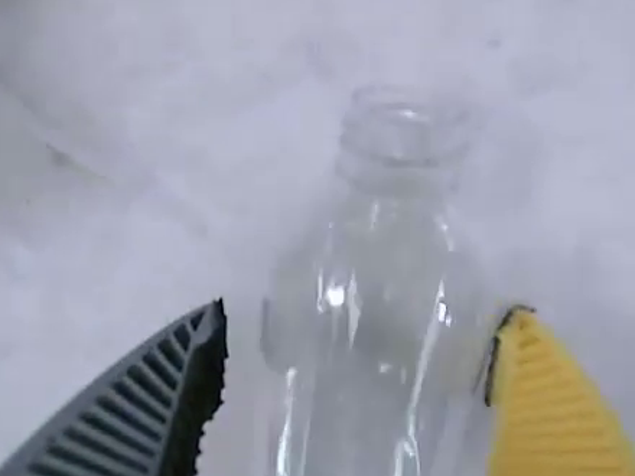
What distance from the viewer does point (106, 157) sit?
0.147 meters

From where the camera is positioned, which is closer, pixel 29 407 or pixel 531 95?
pixel 531 95

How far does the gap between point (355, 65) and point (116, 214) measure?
6.8 centimetres

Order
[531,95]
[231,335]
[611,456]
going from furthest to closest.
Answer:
[231,335] → [531,95] → [611,456]

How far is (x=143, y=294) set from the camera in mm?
165

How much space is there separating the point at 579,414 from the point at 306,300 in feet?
0.206

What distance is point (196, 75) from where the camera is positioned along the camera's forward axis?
0.133 meters

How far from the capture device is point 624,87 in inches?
4.77

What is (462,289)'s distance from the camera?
0.141m

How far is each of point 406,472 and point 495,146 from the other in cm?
8.2

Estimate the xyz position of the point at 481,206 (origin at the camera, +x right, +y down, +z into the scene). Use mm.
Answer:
(34, -6, 137)

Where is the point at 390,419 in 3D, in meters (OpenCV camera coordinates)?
(0.017, 0.043, 0.156)

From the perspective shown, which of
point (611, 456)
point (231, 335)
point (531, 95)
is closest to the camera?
point (611, 456)

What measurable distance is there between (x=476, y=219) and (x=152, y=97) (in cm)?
7.4

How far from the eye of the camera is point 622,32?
117 millimetres

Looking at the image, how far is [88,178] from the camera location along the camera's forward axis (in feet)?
0.492

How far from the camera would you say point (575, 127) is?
4.97 inches

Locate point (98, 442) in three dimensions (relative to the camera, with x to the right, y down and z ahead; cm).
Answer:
(-3.1, 2.9, 9.1)

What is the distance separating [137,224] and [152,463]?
0.076 m

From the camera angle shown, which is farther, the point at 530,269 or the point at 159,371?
the point at 530,269

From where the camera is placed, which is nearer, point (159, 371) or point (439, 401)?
point (159, 371)

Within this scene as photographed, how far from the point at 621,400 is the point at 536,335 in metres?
0.047

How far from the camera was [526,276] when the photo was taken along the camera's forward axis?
144 mm
